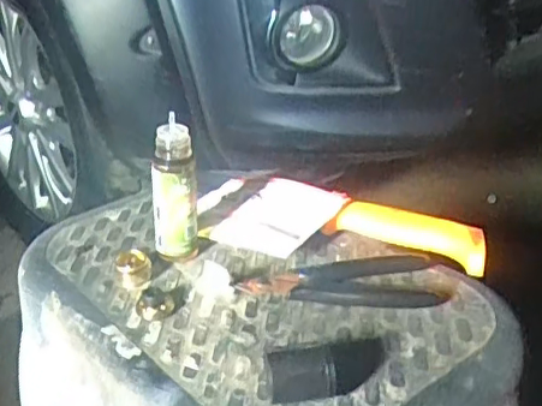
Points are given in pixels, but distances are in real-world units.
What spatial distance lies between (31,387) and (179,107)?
525 mm

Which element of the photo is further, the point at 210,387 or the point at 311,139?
the point at 311,139

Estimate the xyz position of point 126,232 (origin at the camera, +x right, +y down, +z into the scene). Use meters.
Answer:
(-0.109, 0.022, 0.520)

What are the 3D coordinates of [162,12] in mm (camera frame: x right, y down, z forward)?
(-143, -252, 914)

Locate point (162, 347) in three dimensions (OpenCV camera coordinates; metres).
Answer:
(-0.064, 0.085, 0.407)

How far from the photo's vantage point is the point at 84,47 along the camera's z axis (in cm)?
94.0

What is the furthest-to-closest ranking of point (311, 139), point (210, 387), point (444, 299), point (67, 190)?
point (67, 190), point (311, 139), point (444, 299), point (210, 387)

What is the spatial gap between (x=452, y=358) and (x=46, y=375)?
28.6cm

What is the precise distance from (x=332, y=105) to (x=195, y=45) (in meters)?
0.203

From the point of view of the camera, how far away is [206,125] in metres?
0.999

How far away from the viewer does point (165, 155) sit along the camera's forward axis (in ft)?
1.478

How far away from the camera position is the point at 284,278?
1.493ft

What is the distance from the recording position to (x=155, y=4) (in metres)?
0.914

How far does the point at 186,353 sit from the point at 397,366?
0.120m

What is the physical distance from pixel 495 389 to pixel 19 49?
1.088 metres

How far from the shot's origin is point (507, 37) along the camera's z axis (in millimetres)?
1016

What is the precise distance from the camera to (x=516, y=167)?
149.1 centimetres

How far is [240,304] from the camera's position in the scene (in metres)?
0.443

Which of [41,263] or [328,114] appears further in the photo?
[328,114]

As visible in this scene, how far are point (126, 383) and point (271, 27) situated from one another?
0.587m

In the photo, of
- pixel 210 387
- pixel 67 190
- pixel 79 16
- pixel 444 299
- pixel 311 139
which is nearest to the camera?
pixel 210 387

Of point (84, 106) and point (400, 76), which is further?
point (84, 106)

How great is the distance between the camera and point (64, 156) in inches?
50.18
